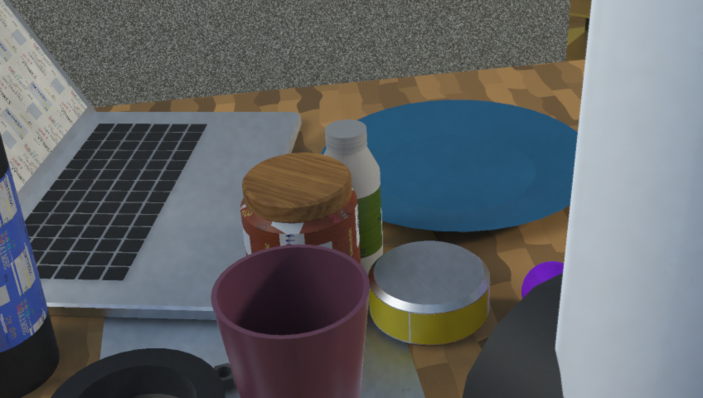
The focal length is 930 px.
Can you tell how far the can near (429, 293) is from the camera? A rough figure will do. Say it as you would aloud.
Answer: Sixty-three centimetres
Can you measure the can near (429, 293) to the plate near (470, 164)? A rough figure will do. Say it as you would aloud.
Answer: Twenty-four centimetres
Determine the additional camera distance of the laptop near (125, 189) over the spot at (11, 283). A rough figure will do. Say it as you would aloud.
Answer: Twenty-four centimetres
